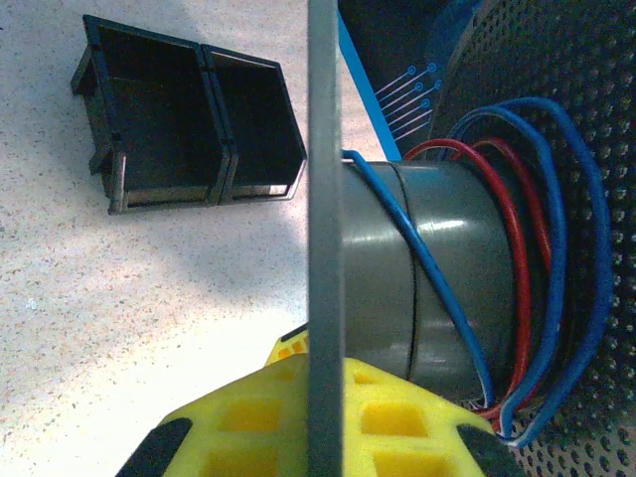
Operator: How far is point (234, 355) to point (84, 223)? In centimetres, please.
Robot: 21.3 cm
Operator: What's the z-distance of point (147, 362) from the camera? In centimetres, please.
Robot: 38.4 cm
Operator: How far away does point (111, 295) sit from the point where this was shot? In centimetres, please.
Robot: 37.9 cm
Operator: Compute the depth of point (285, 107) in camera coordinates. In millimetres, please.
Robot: 516 mm
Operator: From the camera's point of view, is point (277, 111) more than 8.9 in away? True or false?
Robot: true
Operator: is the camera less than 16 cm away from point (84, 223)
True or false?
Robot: false
